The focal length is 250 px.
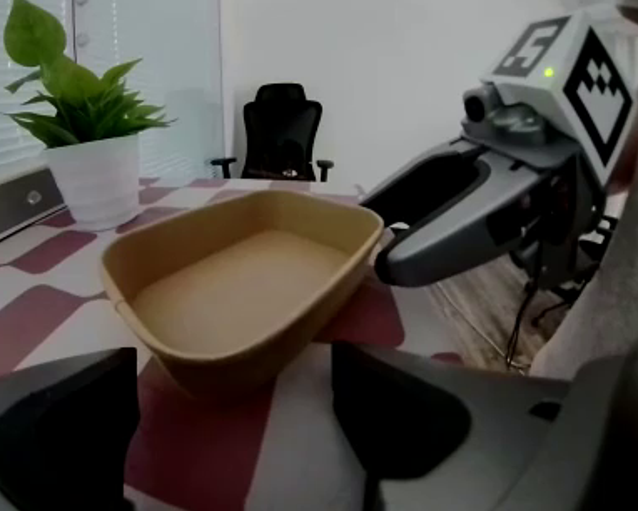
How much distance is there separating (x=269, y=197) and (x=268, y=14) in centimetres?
172.9

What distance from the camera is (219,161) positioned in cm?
116.5

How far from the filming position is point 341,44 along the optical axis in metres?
1.299

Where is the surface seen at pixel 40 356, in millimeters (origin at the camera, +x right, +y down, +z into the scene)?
(-139, 60, 77)

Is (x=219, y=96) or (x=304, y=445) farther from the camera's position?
(x=219, y=96)

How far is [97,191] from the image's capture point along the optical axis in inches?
6.90

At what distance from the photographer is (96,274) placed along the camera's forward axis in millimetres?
143

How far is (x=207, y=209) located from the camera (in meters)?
0.167

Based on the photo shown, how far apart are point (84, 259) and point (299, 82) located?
1.656 metres

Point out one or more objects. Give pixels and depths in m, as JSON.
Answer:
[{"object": "container", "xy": [246, 284], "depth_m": 0.159}]

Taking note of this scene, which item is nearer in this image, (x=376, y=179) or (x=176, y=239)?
(x=176, y=239)

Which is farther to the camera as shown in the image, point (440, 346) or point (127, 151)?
point (127, 151)

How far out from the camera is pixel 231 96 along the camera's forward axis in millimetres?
1313

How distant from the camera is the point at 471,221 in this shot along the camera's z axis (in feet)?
0.395

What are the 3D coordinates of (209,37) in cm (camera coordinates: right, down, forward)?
(-46.8, -109.1, 90.4)

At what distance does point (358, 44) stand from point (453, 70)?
2.150 ft

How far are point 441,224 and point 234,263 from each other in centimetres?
13.5

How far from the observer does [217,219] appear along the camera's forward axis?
0.580 feet
